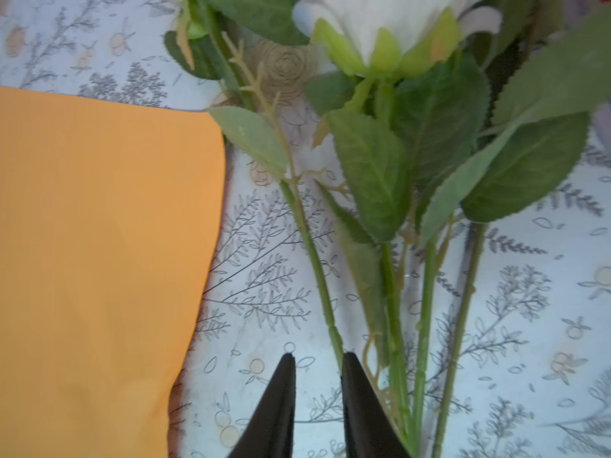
Q: Quick check: how far is pixel (307,215) from pixel (461,305), in centimetres?
A: 8.9 cm.
Q: Camera-to-pixel (121,100) range, in centimetres?
A: 17.6 cm.
Q: please estimate depth for pixel (106,224)
(in centimetres)
A: 17.5 cm.
